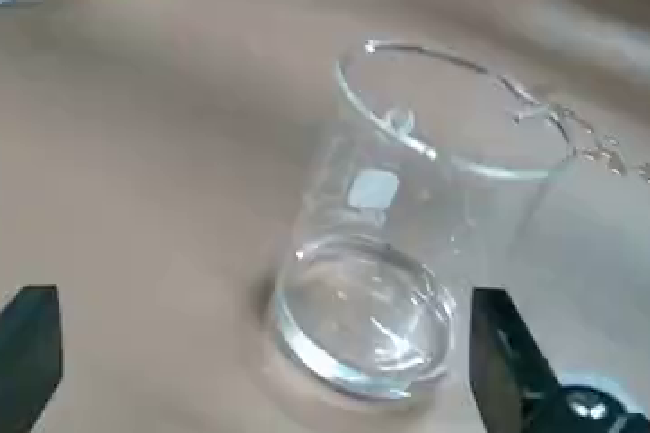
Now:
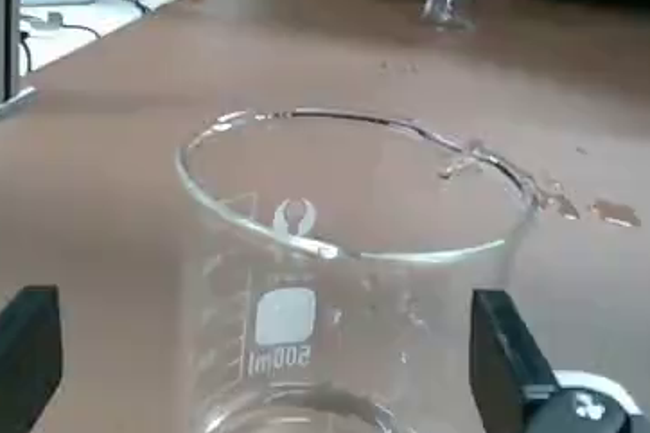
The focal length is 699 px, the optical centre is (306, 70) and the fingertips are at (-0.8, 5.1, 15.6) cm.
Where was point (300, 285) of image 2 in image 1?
[389, 170]
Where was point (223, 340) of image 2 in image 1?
[329, 194]
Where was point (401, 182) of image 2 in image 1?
[482, 116]
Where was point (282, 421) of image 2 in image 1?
[355, 259]
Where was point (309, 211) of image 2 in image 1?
[410, 118]
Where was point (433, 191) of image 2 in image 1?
[505, 127]
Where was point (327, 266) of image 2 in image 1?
[417, 162]
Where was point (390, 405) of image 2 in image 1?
[433, 268]
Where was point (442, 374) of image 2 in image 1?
[480, 257]
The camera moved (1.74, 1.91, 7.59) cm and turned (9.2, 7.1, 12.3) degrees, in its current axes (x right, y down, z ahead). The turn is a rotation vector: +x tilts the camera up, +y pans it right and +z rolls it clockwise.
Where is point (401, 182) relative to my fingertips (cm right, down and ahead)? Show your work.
Match in image 1: (482, 116)
Lens distortion: small
Corrected for the turn = (482, 116) rotated by (-9.2, -7.1, -12.3) degrees = (413, 198)
Disparity in y = 198 − 182 = 16 px
Pixels from centre = 198 − 70 = 128 px
Depth = (focal length × move down − pixels from centre × move ahead) ÷ disparity = (699 × 1.91 − 128 × 7.59) ÷ 16 = (1335.09 − 971.52) ÷ 16 = 363.57 ÷ 16 = 22.7 cm
Right of the camera = (x − centre x) × depth ÷ focal length = (401 − 306) × 22.7 ÷ 699 = 3.1 cm
Down from the camera = (y − centre y) × depth ÷ focal length = (182 − 70) × 22.7 ÷ 699 = 3.6 cm
Offset = (right, down, depth) − fingertips = (3.1, 3.6, 22.7) − (-0.8, 5.1, 15.6) = (3.9, -1.5, 7.1) cm
Would the fingertips close on that exact spot? no
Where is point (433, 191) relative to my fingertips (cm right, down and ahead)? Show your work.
Match in image 1: (505, 127)
Lens distortion: small
Corrected for the turn = (505, 127) rotated by (-9.2, -7.1, -12.3) degrees = (437, 204)
Disparity in y = 204 − 191 = 13 px
Pixels from centre = 204 − 70 = 134 px
Depth = (focal length × move down − pixels from centre × move ahead) ÷ disparity = (699 × 1.91 − 134 × 7.59) ÷ 13 = (1335.09 − 1017.06) ÷ 13 = 318.03 ÷ 13 = 24.5 cm
Right of the camera = (x − centre x) × depth ÷ focal length = (433 − 306) × 24.5 ÷ 699 = 4.5 cm
Down from the camera = (y − centre y) × depth ÷ focal length = (191 − 70) × 24.5 ÷ 699 = 4.2 cm
Offset = (right, down, depth) − fingertips = (4.5, 4.2, 24.5) − (-0.8, 5.1, 15.6) = (5.3, -0.9, 8.9) cm
Would the fingertips close on that exact spot? no
